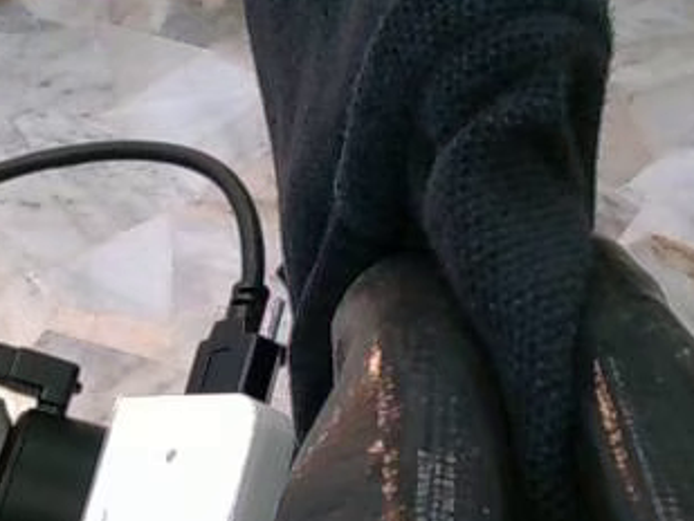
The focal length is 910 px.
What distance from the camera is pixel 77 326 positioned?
1238 millimetres

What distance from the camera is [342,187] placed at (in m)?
0.091

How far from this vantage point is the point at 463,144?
73 millimetres

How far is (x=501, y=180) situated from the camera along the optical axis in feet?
0.235

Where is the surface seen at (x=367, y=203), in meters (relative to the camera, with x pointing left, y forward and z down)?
(-0.002, 0.087, -0.005)

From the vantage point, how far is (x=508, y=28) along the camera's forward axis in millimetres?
74

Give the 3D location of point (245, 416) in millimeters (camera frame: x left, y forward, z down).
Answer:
(21, 194, 33)

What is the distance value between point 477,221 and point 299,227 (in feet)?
0.190

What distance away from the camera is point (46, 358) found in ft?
0.805

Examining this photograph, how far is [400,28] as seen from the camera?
0.077 meters

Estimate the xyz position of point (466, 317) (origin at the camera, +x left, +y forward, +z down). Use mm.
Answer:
(-9, 70, 4)

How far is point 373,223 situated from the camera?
8.8 centimetres

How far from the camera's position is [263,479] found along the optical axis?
0.192 m
